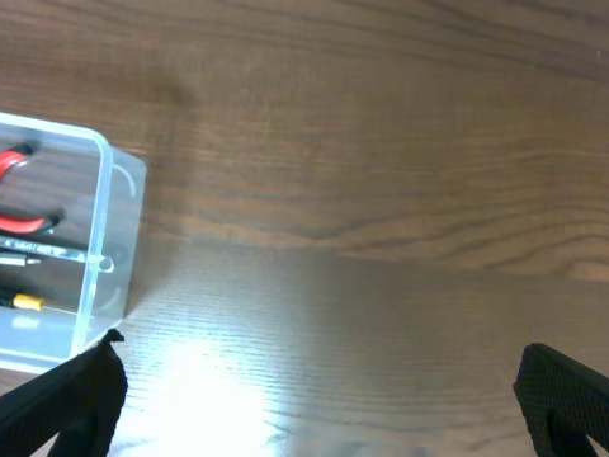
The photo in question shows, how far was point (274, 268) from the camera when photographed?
399mm

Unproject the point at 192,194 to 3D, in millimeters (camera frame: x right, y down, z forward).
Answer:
(-108, -32, 400)

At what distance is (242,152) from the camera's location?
0.397 m

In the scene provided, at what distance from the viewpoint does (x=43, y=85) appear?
40.3cm

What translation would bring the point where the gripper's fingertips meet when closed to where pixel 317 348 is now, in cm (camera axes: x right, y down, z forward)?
(1.0, 8.2, 30.4)

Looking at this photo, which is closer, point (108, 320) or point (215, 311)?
point (108, 320)

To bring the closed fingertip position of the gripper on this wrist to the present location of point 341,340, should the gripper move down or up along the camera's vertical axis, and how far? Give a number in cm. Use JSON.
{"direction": "down", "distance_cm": 7.4}

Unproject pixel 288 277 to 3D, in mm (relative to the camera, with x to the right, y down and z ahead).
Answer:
(-15, 47, 398)

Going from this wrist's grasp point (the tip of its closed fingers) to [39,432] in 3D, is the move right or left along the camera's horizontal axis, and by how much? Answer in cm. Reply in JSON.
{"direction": "left", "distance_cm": 4.6}

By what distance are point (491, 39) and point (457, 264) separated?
21.7 centimetres

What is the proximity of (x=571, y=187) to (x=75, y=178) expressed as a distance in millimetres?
479

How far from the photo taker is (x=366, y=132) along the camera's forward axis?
39.1 cm

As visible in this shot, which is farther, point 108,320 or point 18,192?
point 18,192

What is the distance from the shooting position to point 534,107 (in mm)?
383

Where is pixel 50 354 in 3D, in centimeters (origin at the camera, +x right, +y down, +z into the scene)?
(-24.9, 12.4, 41.0)

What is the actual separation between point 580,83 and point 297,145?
27.7 centimetres

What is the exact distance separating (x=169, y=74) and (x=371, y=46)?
0.195m

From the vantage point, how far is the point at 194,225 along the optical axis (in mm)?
401

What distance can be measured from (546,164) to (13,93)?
20.44 inches

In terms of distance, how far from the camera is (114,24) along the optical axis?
0.398 metres

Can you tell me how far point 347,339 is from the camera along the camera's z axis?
0.397 m

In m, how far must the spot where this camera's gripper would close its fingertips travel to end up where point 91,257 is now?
0.262

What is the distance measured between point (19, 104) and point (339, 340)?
38.6 centimetres

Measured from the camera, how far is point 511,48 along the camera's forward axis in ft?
1.255
